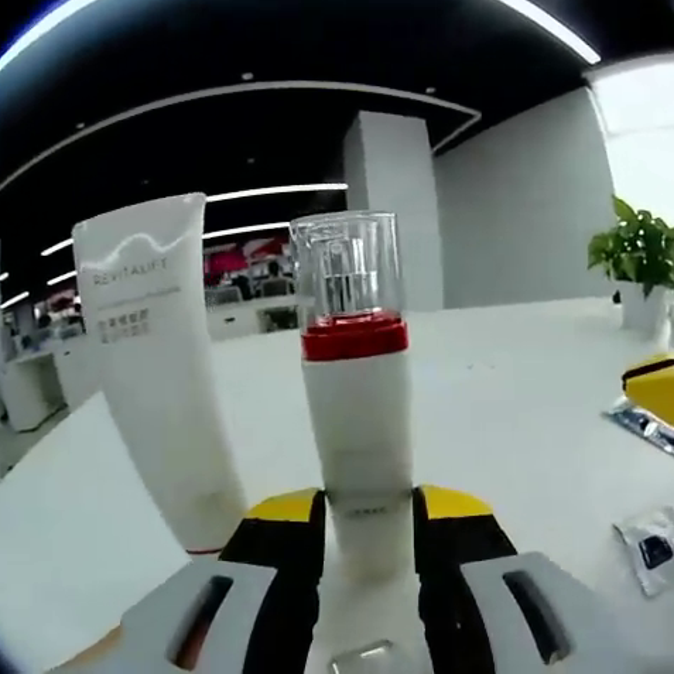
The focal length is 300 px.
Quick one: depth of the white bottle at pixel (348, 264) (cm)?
about 8.4 cm
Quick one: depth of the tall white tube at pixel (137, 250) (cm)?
about 8.3 cm
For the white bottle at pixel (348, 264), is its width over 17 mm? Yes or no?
yes
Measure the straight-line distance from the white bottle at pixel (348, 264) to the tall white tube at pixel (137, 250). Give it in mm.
about 79 mm
